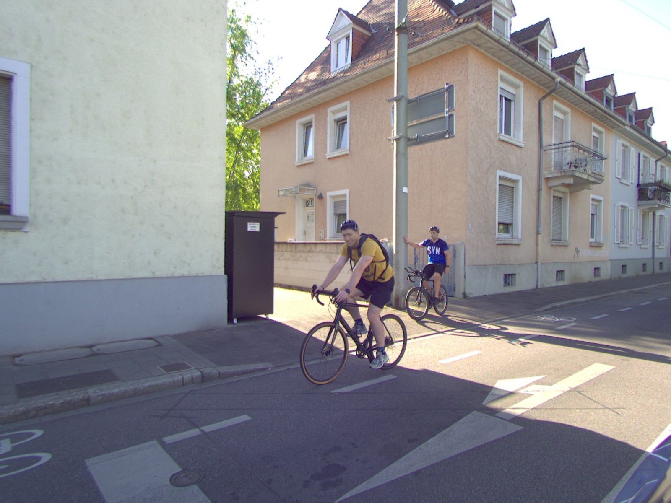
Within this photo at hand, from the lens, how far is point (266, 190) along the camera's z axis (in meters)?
20.5

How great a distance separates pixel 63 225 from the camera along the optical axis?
5.63m

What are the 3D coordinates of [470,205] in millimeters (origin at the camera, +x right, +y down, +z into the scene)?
(3941, -1296, 12258)

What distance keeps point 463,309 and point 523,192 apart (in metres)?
6.40

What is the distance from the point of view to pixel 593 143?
18.5 m

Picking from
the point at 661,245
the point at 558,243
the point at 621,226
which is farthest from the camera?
the point at 661,245

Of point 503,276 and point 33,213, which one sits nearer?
point 33,213

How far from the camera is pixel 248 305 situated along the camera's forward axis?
757 centimetres

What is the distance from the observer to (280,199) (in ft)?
64.1

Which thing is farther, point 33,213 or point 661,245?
point 661,245

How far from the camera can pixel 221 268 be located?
7.16 meters

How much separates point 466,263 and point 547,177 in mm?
6172

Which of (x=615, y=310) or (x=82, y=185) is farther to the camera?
(x=615, y=310)

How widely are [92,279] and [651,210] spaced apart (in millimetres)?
29677

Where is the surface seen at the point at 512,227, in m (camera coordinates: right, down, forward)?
(6.07, -0.79, 14.40)

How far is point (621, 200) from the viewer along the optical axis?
21.2 m

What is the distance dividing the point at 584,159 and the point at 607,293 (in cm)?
502

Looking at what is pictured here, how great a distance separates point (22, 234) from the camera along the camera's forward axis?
210 inches

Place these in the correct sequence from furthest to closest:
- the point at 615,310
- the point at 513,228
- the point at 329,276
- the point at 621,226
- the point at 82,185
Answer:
the point at 621,226 > the point at 513,228 > the point at 615,310 > the point at 82,185 > the point at 329,276

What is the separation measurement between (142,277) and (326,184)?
37.3 feet

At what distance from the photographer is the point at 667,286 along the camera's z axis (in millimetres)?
17213

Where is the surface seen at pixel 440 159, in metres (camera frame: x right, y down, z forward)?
(3.24, -2.74, 12.86)

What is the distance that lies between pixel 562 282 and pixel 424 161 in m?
7.97
